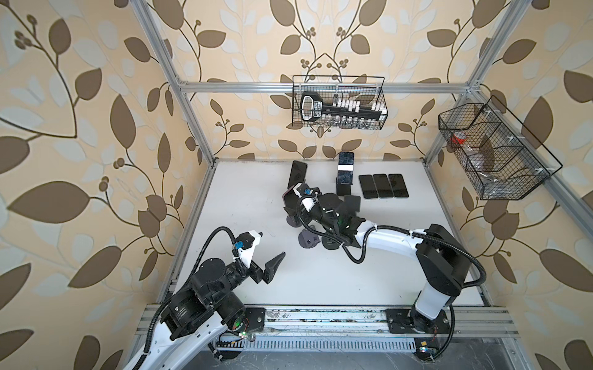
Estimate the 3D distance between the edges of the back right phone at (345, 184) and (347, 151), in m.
0.154
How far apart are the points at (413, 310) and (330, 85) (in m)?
0.840
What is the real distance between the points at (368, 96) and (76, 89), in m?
0.920
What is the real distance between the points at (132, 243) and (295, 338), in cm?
59.7
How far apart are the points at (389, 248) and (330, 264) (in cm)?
38.9
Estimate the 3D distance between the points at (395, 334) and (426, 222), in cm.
47.5
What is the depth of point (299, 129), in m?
1.117
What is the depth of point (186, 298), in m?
0.507
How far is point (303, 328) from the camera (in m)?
0.741
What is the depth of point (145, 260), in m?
0.779
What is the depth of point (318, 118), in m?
0.898
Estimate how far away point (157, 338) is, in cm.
48.0
